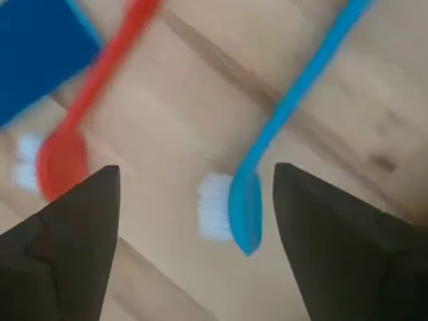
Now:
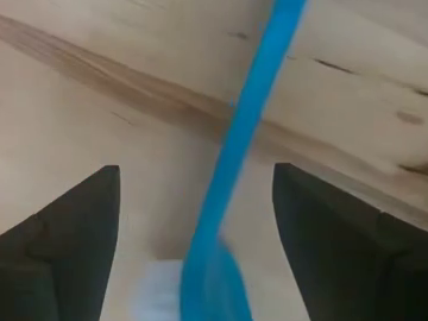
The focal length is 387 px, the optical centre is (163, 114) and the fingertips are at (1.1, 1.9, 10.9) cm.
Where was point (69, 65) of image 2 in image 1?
[206, 54]
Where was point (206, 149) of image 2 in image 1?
[262, 117]
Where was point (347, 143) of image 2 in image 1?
[343, 134]
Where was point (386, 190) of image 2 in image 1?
[359, 170]
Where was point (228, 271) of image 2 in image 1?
[255, 191]
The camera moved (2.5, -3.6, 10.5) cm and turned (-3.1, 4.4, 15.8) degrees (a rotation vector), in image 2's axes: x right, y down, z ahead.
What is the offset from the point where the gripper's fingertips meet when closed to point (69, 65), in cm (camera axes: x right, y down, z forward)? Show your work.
Match in image 1: (206, 54)
Lens distortion: small
Corrected for the turn = (206, 54) rotated by (3.1, -4.4, -15.8) degrees = (156, 27)
Disparity in x = 156 − 69 = 87 px
Pixels from centre = 156 − 163 = -7 px
Depth = (focal length × move right − pixels from centre × move ahead) / disparity = (387 × 2.5 − (-7) × 10.5) / 87 = (967.5 − (-73.5)) / 87 = 1041 / 87 = 12.0 cm
Right of the camera = (x − centre x) × depth / focal length = (69 − 163) × 12.0 / 387 = -2.9 cm
Down from the camera = (y − centre y) × depth / focal length = (65 − 114) × 12.0 / 387 = -1.5 cm
Offset = (right, down, depth) − fingertips = (-2.9, -1.5, 12.0) − (1.1, 1.9, 10.9) = (-4.0, -3.4, 1.1) cm
Would the fingertips close on that exact spot? no
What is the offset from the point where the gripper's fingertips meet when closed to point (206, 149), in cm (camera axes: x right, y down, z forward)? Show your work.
Match in image 1: (262, 117)
Lens distortion: small
Corrected for the turn = (262, 117) rotated by (3.1, -4.4, -15.8) degrees = (226, 74)
Disparity in y = 74 − 149 = -75 px
Pixels from centre = 74 − 114 = -40 px
Depth = (focal length × move down − pixels from centre × move ahead) / disparity = (387 × (-3.6) − (-40) × 10.5) / (-75) = (-1393.2 − (-420)) / (-75) = -973.2 / (-75) = 13.0 cm
Right of the camera = (x − centre x) × depth / focal length = (206 − 163) × 13.0 / 387 = 1.4 cm
Down from the camera = (y − centre y) × depth / focal length = (149 − 114) × 13.0 / 387 = 1.2 cm
Offset = (right, down, depth) − fingertips = (1.4, 1.2, 13.0) − (1.1, 1.9, 10.9) = (0.3, -0.7, 2.1) cm
Would the fingertips close on that exact spot? no
